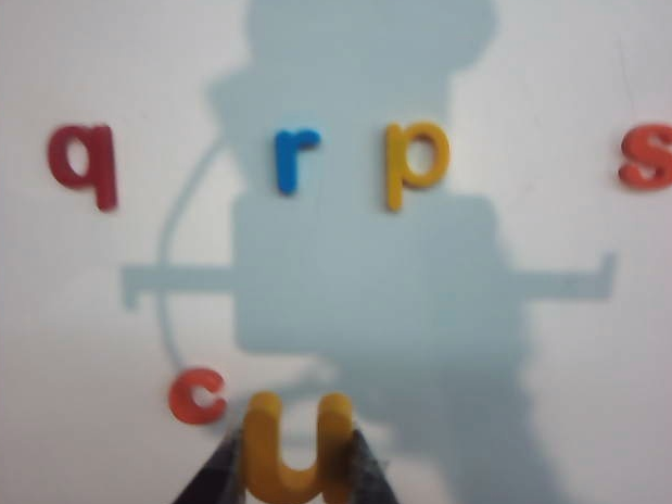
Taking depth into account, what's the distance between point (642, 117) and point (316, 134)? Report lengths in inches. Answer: 4.6 inches
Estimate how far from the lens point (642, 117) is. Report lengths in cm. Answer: 17.5 centimetres
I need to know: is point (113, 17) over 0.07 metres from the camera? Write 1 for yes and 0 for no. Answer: 1
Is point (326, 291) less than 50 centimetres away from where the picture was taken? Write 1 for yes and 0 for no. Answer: 1
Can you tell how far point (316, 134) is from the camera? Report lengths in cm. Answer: 17.7 centimetres
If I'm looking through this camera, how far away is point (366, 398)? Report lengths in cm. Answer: 20.5 centimetres
